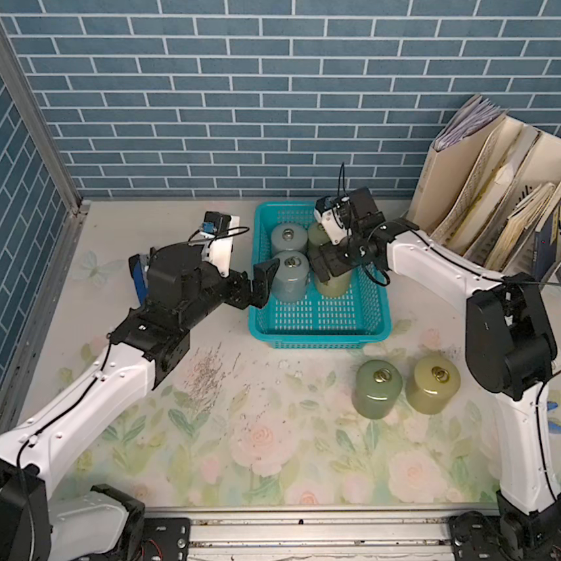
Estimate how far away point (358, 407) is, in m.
0.892
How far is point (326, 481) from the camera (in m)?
0.818
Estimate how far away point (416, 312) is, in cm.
102.3
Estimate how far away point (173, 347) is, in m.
0.605
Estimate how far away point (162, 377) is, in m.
0.603
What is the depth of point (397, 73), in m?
1.009
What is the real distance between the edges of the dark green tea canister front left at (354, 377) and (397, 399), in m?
0.083
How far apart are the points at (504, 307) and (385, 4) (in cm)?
60.1
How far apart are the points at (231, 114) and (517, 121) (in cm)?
61.4
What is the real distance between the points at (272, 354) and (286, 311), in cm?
10.9
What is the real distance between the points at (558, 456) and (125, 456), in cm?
75.7
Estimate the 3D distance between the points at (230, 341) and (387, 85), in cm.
63.0
